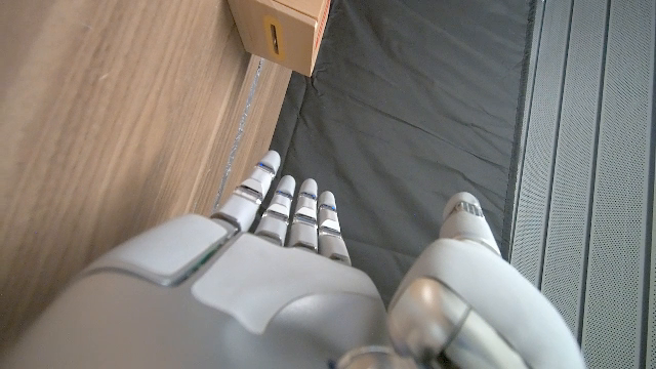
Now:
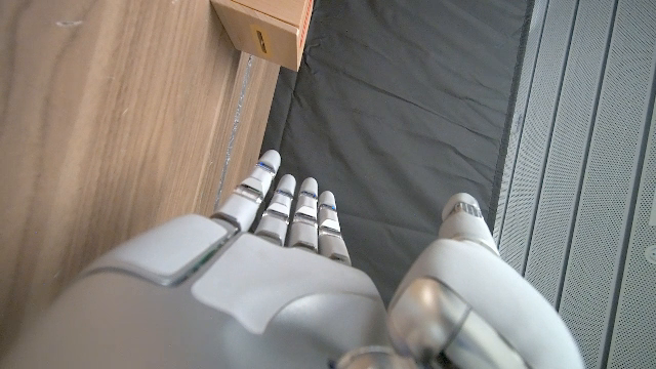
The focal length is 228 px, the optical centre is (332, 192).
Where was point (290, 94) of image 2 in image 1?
[296, 114]
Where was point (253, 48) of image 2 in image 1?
[265, 49]
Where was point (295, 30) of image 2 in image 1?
[313, 22]
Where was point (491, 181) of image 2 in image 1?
[501, 210]
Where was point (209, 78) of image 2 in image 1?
[215, 73]
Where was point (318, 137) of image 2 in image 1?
[323, 158]
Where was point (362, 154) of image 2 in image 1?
[368, 176]
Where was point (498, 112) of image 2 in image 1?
[505, 139]
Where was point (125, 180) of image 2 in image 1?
[95, 167]
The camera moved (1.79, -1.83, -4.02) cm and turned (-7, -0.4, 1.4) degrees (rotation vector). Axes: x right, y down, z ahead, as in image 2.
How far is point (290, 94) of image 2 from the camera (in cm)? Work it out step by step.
Same point in image 1: (296, 114)
Lens distortion: small, but non-square pixels can throw off triangulation
Estimated depth ≈ 66.9 cm
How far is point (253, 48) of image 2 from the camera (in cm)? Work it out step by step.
Same point in image 1: (265, 49)
Lens distortion: small, but non-square pixels can throw off triangulation
Estimated depth ≈ 29.5 cm
